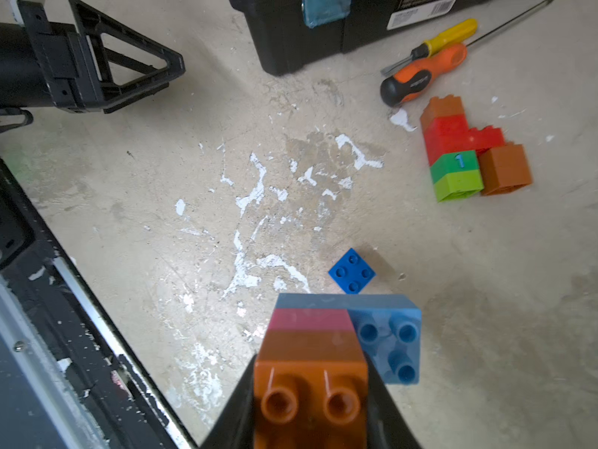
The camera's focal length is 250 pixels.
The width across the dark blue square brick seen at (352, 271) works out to 1.2 inches.
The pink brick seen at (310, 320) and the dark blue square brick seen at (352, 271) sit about 5.5 inches from each other.
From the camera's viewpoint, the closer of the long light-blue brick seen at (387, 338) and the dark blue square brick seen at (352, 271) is the long light-blue brick.
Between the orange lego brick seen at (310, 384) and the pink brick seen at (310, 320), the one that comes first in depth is the orange lego brick.
